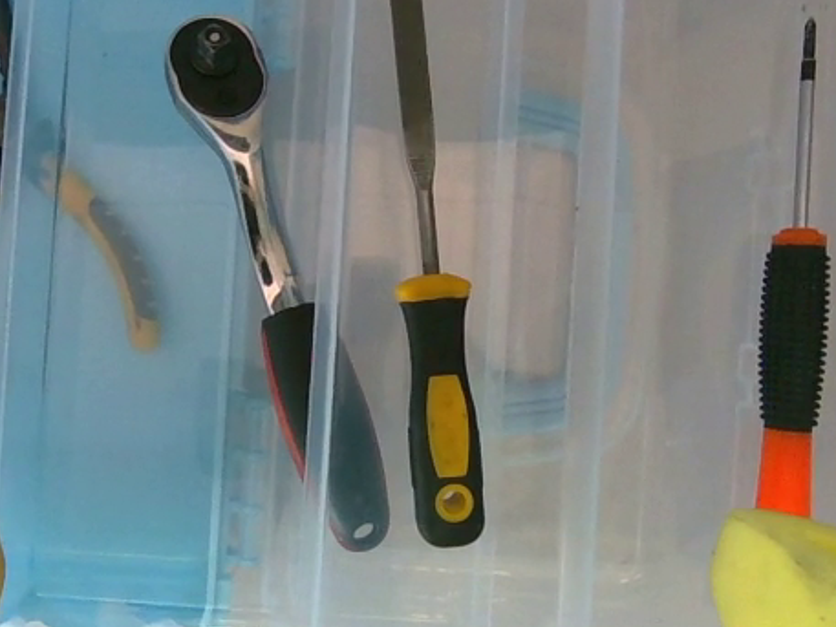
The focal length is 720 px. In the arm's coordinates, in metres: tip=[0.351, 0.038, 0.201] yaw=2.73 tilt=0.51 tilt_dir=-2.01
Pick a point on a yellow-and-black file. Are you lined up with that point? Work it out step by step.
Yellow-and-black file: at (432, 344)
Where the gripper would land: (350, 430)
Gap right in the picture ≈ 0.018 m
Gap up in the picture ≈ 0.024 m
Picture right, in the arm's axes = (cos(yaw), sin(yaw)) = (cos(2.73), sin(2.73)) = (-0.916, 0.400)
Picture up, in the arm's axes = (-sin(yaw), cos(yaw)) = (-0.400, -0.916)
Move = gap right × picture right + gap up × picture up = 0.018 × (-0.916, 0.400) + 0.024 × (-0.400, -0.916) = (-0.026, -0.015) m
Target = tip + move = (0.351, 0.038) + (-0.026, -0.015) = (0.325, 0.023) m
Distance to move = √((-0.026)² + (-0.015)²) = 0.030 m
Lined up (within 0.02 m)? 0.030 ≥ 0.02, so no
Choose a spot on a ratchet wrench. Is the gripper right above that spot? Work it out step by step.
Ratchet wrench: at (258, 198)
Where the gripper would land: (350, 430)
Gap right in the picture ≈ -0.025 m
Gap up in the picture ≈ 0.062 m
Picture right, in the arm's axes = (cos(yaw), sin(yaw)) = (cos(2.73), sin(2.73)) = (-0.916, 0.400)
Picture up, in the arm's axes = (-sin(yaw), cos(yaw)) = (-0.400, -0.916)
Move = gap right × picture right + gap up × picture up = -0.025 × (-0.916, 0.400) + 0.062 × (-0.400, -0.916) = (-0.002, -0.067) m
Target = tip + move = (0.351, 0.038) + (-0.002, -0.067) = (0.349, -0.029) m
Distance to move = √((-0.002)² + (-0.067)²) = 0.067 m
Lined up (within 0.02 m)? 0.067 ≥ 0.02, so no
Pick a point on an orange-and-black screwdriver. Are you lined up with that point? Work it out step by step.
Orange-and-black screwdriver: at (794, 353)
Where the gripper would land: (350, 430)
Gap right in the picture ≈ 0.100 m
Gap up in the picture ≈ 0.023 m
Picture right, in the arm's axes = (cos(yaw), sin(yaw)) = (cos(2.73), sin(2.73)) = (-0.916, 0.400)
Picture up, in the arm's axes = (-sin(yaw), cos(yaw)) = (-0.400, -0.916)
Move = gap right × picture right + gap up × picture up = 0.100 × (-0.916, 0.400) + 0.023 × (-0.400, -0.916) = (-0.101, 0.019) m
Target = tip + move = (0.351, 0.038) + (-0.101, 0.019) = (0.250, 0.057) m
Distance to move = √((-0.101)² + 0.019²) = 0.103 m
Lined up (within 0.02 m)? 0.103 ≥ 0.02, so no
